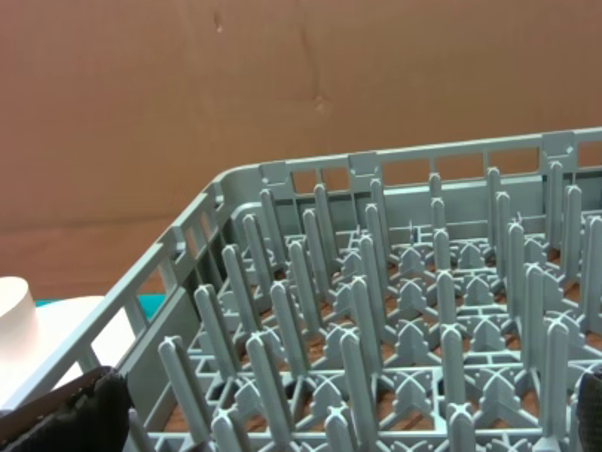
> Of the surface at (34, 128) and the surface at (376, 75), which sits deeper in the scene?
the surface at (34, 128)
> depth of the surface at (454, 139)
around 56.9 cm
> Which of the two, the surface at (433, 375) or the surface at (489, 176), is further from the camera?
the surface at (489, 176)
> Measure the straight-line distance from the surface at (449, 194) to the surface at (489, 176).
around 4.5 cm
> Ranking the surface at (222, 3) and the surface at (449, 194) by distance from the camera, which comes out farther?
the surface at (222, 3)
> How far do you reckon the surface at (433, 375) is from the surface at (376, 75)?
around 36.7 cm
